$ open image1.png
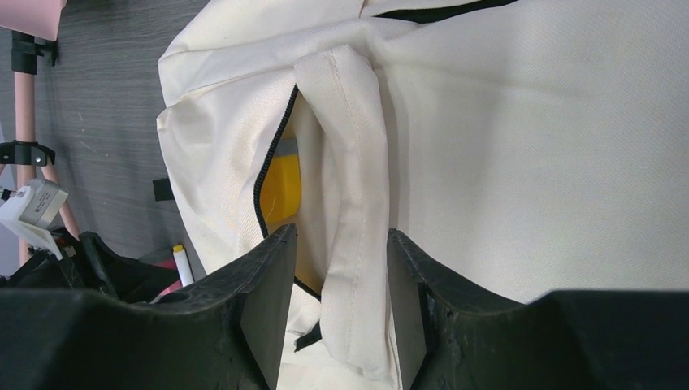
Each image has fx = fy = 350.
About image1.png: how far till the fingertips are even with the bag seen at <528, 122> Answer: ~39 millimeters
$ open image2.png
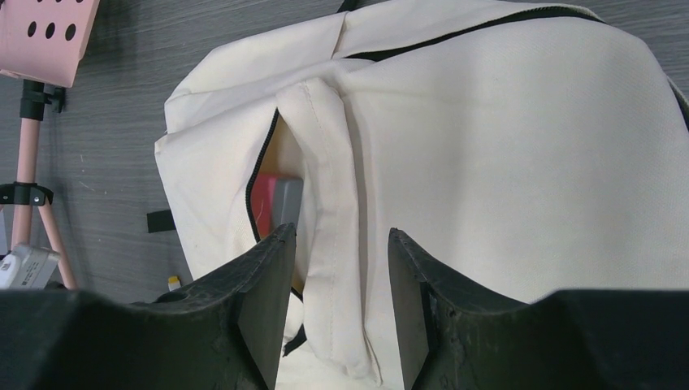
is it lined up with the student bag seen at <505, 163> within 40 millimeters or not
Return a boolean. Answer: False
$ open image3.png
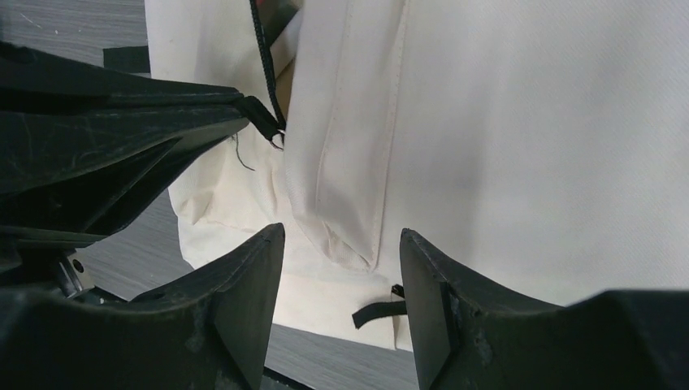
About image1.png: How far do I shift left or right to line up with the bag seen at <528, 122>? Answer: Right 82 millimeters
